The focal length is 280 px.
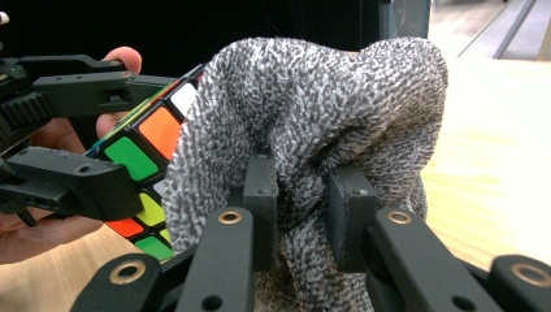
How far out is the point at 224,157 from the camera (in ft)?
0.264

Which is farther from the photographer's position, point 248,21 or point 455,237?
point 248,21

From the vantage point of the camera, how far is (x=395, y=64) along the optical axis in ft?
0.237

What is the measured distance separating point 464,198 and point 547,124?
13.5cm

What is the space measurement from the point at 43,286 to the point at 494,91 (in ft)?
1.708

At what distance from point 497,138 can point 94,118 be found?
33.7 centimetres

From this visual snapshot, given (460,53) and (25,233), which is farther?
(460,53)

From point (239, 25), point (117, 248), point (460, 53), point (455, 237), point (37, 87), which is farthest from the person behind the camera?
point (460, 53)

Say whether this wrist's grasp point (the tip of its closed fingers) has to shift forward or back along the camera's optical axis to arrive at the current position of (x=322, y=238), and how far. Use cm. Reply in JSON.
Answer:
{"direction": "back", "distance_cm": 2.6}

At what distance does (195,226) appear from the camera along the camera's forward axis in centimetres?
7.7

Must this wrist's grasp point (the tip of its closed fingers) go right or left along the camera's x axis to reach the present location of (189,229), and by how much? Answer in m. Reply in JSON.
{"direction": "left", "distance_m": 0.032}

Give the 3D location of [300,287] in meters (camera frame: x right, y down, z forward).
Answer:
(0.008, 0.040, 0.085)

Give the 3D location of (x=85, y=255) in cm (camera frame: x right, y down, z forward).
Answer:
(-19.0, 10.0, 28.0)

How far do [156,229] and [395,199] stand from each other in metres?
0.090

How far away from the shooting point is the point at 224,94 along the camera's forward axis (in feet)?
0.257

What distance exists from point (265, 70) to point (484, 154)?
0.883ft

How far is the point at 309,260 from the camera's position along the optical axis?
0.085m

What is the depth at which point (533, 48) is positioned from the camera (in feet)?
4.842

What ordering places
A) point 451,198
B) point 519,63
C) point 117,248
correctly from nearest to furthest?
point 451,198 → point 117,248 → point 519,63

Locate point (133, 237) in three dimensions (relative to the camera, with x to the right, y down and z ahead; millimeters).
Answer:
(-58, 33, 114)

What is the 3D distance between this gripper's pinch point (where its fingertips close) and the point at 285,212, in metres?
0.029

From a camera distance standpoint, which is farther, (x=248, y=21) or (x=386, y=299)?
(x=248, y=21)

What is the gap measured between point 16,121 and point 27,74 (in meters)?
0.026

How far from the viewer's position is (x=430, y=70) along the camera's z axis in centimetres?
7.5

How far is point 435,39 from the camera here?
2.088 meters

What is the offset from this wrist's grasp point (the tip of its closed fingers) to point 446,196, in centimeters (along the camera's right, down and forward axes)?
(13.4, 2.8, 12.1)

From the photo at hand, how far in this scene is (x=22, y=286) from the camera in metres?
0.267
